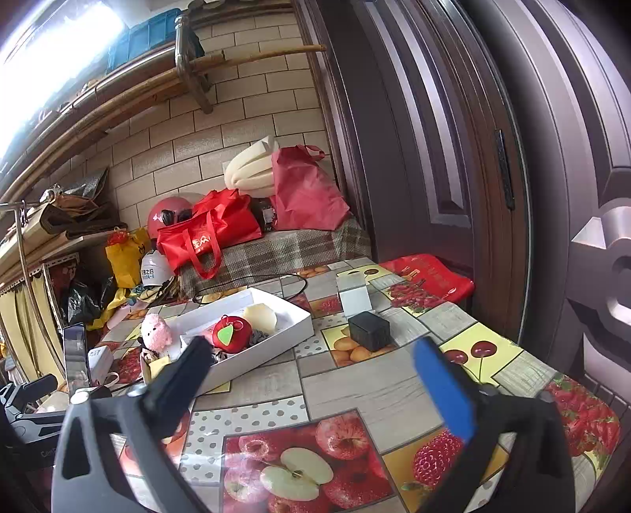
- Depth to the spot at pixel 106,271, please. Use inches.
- 38 in
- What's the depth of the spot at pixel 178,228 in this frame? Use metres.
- 0.82 m
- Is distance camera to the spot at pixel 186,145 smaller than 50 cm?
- no
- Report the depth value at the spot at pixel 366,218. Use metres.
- 0.92 m
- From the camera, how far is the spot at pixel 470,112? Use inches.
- 13 in
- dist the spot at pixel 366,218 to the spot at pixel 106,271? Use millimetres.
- 1352 mm
